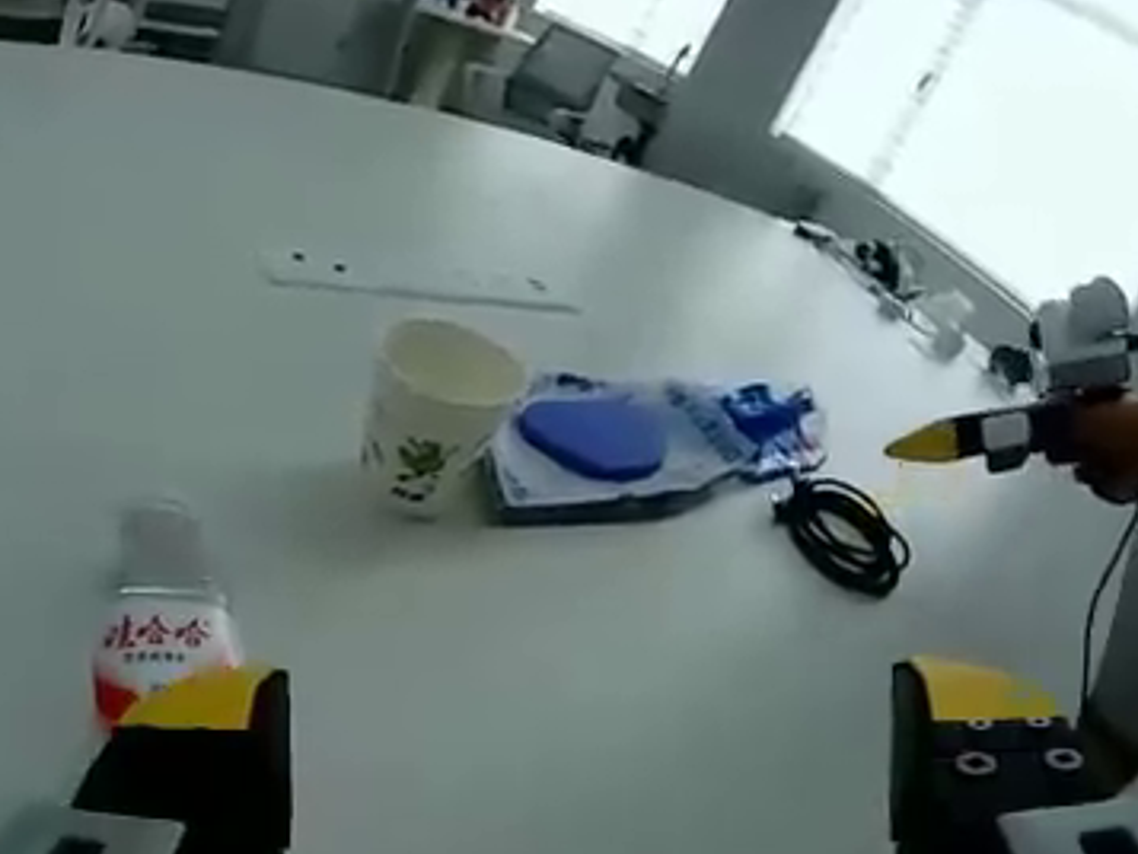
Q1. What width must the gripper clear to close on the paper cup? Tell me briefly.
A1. Around 5.9cm, I'd say.

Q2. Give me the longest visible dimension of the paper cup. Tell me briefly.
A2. Maybe 8.7cm.

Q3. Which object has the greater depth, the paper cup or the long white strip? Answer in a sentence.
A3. The long white strip is the farther one.

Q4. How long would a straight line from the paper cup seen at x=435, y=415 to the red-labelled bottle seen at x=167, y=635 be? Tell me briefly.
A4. Looks like 15.0cm.

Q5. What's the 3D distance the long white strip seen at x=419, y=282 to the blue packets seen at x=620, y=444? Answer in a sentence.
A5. I'd say 21.9cm.

